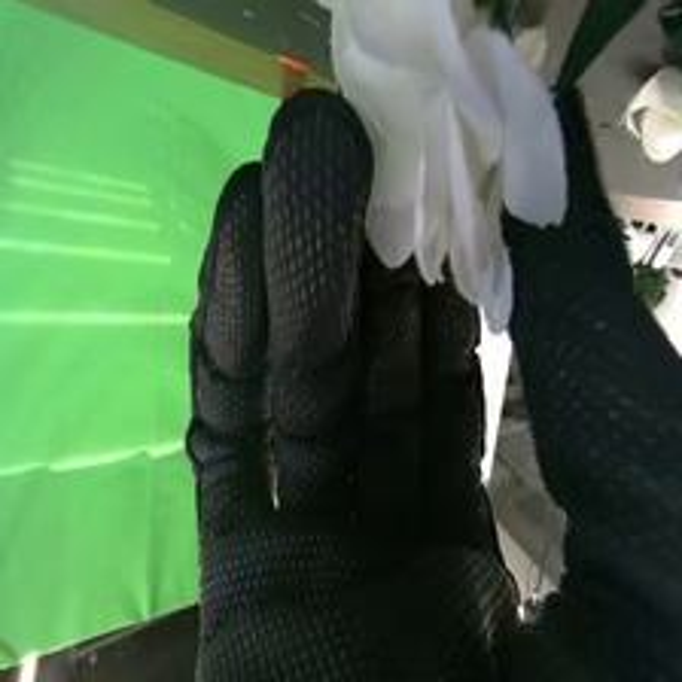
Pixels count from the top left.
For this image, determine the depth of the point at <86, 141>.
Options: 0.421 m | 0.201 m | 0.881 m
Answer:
0.881 m
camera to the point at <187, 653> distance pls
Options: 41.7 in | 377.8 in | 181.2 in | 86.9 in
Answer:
86.9 in
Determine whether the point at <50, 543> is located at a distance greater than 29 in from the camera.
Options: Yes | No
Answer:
Yes
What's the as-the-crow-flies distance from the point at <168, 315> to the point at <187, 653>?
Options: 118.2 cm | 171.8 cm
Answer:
171.8 cm
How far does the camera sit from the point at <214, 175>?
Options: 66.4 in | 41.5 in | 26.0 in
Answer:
41.5 in
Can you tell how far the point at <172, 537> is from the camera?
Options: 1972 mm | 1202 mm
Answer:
1202 mm
